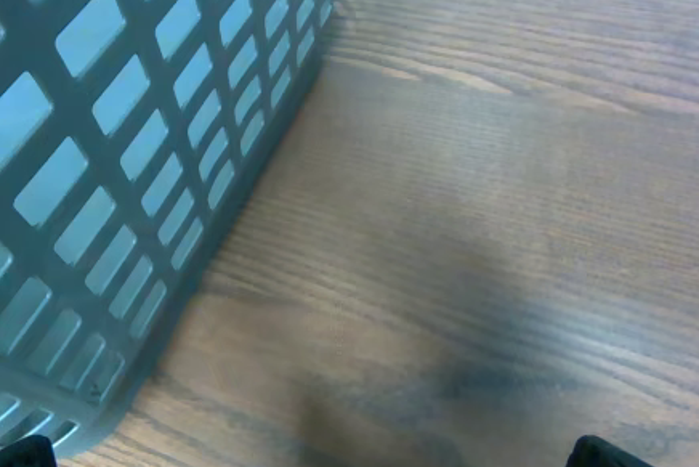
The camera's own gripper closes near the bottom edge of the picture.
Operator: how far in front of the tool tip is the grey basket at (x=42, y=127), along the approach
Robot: about 68 mm
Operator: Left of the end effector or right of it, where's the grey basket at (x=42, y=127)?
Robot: left
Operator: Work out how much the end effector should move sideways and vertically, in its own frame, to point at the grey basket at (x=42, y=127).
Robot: 69 mm to the left, 48 mm up
